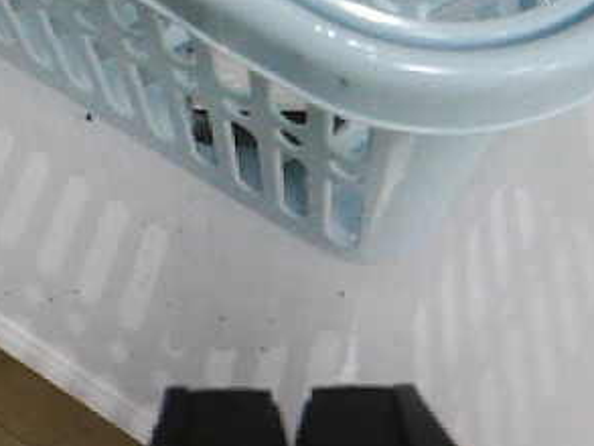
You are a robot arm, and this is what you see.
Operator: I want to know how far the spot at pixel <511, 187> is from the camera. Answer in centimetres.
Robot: 39.8
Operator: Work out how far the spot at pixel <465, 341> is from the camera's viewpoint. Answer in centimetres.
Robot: 37.1
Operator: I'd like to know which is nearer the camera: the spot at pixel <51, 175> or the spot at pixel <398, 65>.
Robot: spot at pixel <398, 65>
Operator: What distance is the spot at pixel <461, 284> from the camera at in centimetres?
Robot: 38.0
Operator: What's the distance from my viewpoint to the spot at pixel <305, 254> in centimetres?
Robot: 38.2
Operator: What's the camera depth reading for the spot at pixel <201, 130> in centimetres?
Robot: 35.2
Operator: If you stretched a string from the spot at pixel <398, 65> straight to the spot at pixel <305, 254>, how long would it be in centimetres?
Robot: 19.1
